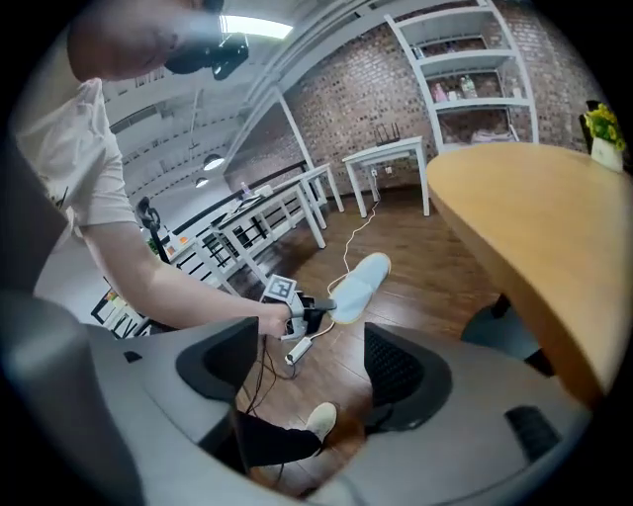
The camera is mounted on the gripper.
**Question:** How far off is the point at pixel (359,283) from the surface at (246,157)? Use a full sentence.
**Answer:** The straight-line distance between the surface at (246,157) and the point at pixel (359,283) is 514 centimetres.

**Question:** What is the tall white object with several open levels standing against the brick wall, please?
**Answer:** A shelving unit.

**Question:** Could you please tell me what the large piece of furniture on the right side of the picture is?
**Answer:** It is a table with a light wooden top and a rounded edge.

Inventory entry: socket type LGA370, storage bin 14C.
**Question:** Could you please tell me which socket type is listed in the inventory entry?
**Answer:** The listed socket type is LGA370.

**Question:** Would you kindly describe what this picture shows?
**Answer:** A fisheye view of a room with a wooden floor and brick walls, where a person in a white T-shirt holds a device near a pale blue, sole-shaped object, with white tables, shelves and a wooden table around.

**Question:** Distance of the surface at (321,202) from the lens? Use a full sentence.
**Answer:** The surface at (321,202) lies at roughly 312 centimetres from the camera.

